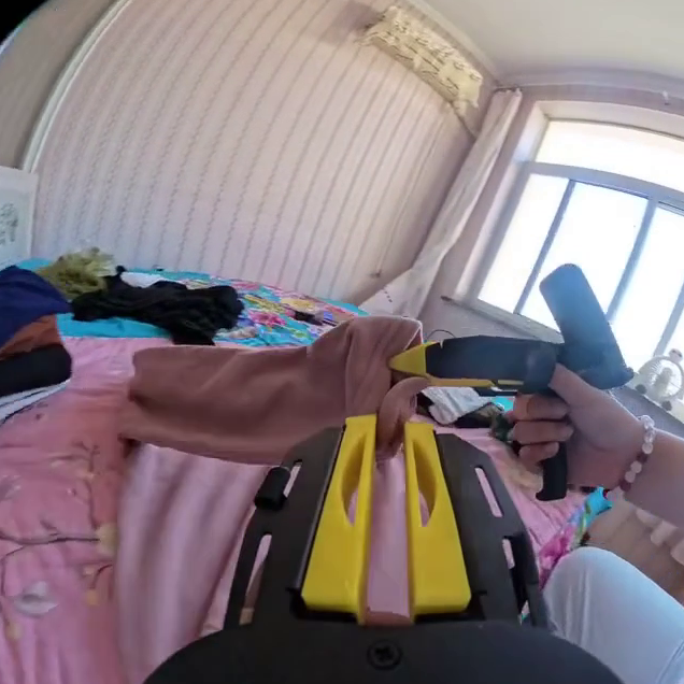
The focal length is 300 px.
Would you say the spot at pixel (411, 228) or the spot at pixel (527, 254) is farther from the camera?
the spot at pixel (411, 228)
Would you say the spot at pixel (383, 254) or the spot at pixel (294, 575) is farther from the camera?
the spot at pixel (383, 254)
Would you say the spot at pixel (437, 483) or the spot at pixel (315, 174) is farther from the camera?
the spot at pixel (315, 174)
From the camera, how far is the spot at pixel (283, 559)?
0.06 metres
